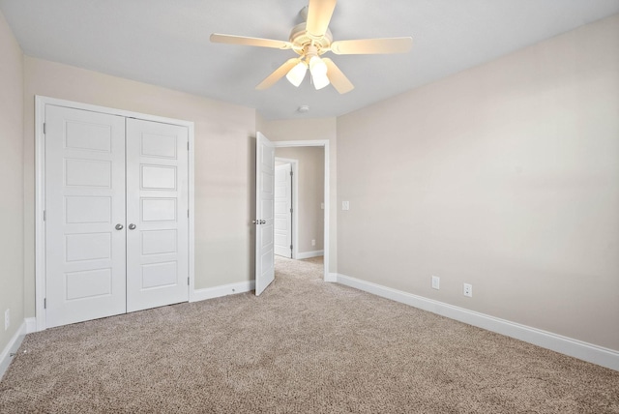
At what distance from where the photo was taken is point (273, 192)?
4270mm

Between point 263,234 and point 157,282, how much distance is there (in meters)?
1.32

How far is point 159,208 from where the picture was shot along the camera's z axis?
3.19 meters

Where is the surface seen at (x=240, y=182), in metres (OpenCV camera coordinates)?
(-0.91, -0.32, 3.78)

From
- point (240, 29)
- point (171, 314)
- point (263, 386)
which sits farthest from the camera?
point (171, 314)

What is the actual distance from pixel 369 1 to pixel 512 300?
2.58m

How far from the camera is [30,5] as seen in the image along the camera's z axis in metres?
1.89

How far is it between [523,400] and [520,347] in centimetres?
77

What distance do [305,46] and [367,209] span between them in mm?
2336

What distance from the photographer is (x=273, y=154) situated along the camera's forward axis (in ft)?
13.8

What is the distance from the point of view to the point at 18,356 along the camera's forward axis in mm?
2102

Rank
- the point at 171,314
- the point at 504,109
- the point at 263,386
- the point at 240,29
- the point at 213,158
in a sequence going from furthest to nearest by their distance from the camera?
the point at 213,158
the point at 171,314
the point at 504,109
the point at 240,29
the point at 263,386

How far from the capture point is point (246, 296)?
3564 mm

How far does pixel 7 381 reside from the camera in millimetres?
1795

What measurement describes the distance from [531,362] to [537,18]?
2424 millimetres

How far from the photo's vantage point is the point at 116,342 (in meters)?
2.33

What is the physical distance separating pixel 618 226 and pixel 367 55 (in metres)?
2.21

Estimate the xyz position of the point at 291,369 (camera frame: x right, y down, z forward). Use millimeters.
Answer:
(-121, 1100, 1948)

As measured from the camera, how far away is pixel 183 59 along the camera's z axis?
256cm

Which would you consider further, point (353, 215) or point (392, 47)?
point (353, 215)

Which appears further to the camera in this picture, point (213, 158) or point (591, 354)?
point (213, 158)

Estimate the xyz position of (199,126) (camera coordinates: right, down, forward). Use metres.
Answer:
(-1.32, -0.97, 3.46)

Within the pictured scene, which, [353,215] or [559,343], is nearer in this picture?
[559,343]
